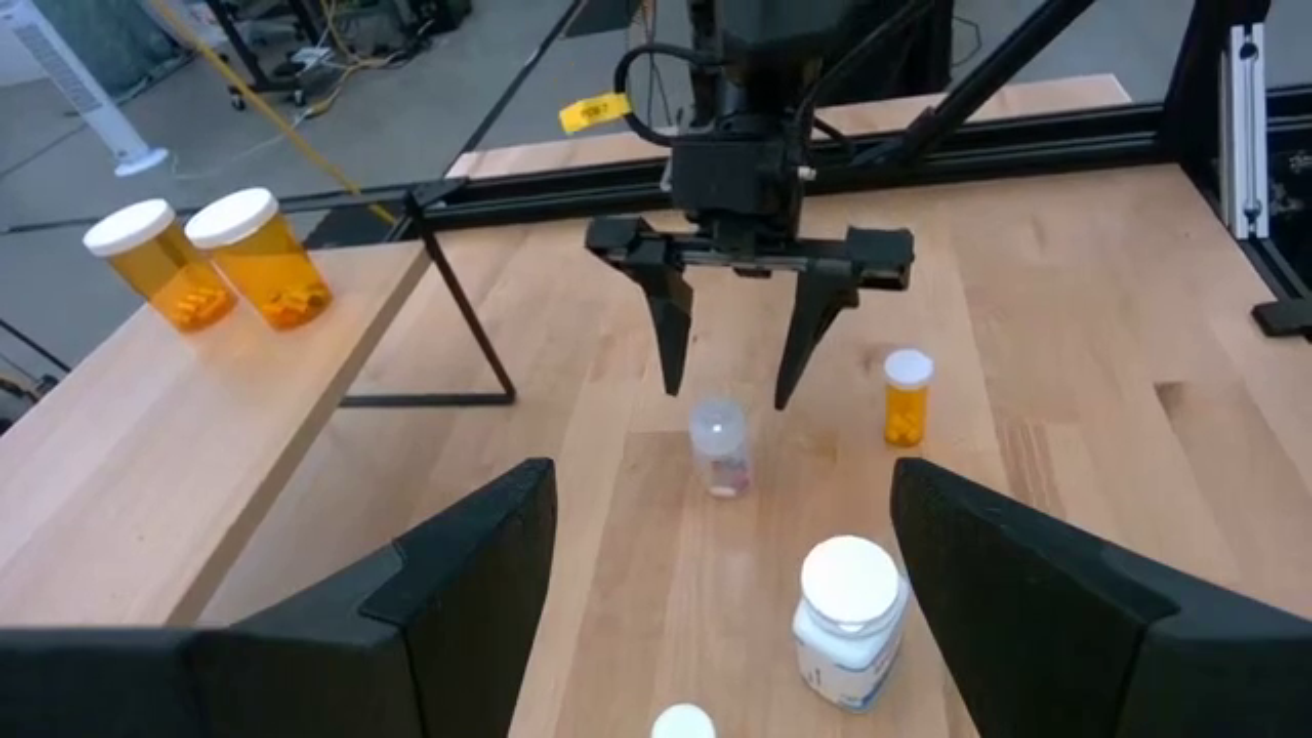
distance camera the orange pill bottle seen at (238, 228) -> 32.9 cm
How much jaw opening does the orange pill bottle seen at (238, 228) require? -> 4.1 cm
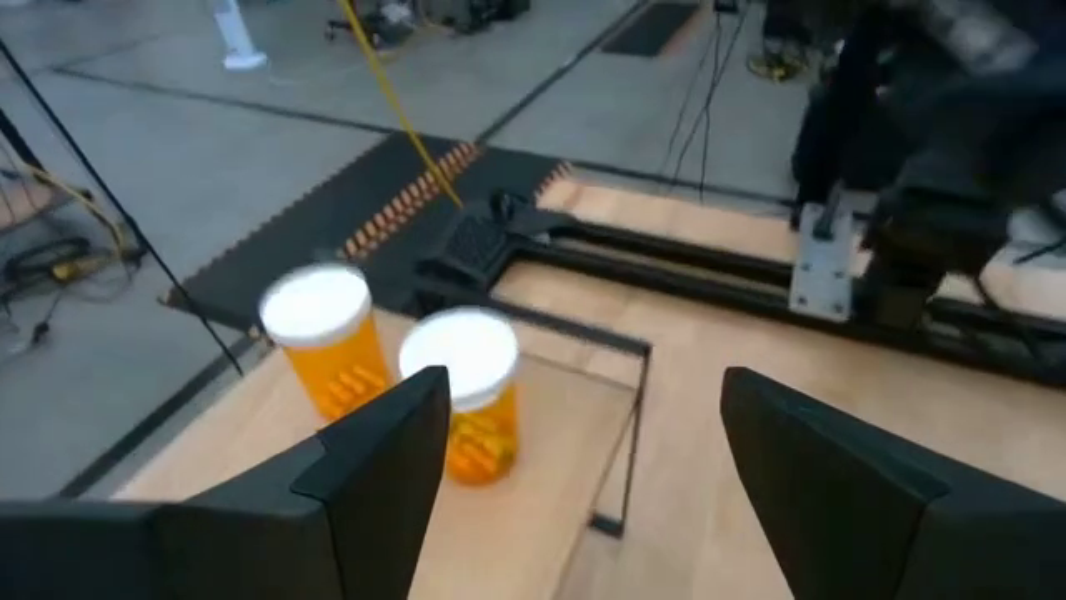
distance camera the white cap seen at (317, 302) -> 22.8 cm
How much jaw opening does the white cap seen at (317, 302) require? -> 4.4 cm
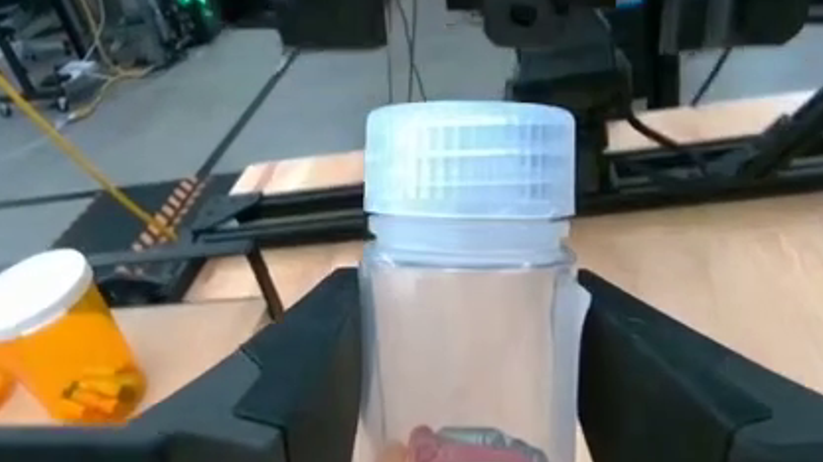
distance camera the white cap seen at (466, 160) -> 9.2 cm
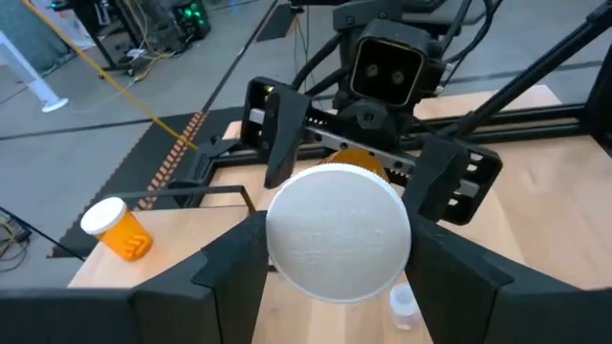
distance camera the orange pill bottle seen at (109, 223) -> 31.4 cm
